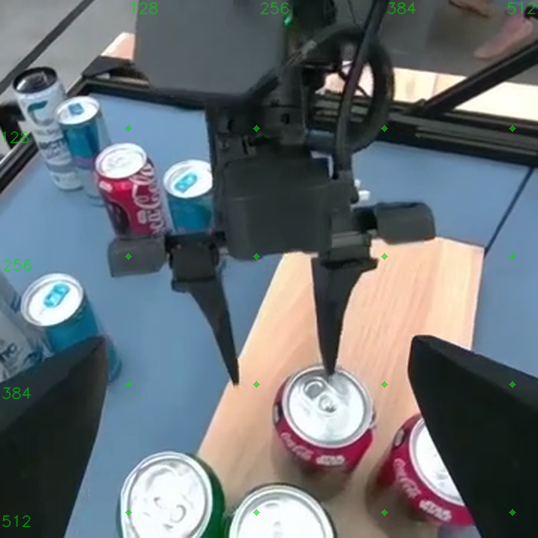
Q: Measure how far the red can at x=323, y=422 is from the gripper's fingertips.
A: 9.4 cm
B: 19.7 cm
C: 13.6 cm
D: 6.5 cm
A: B: 19.7 cm
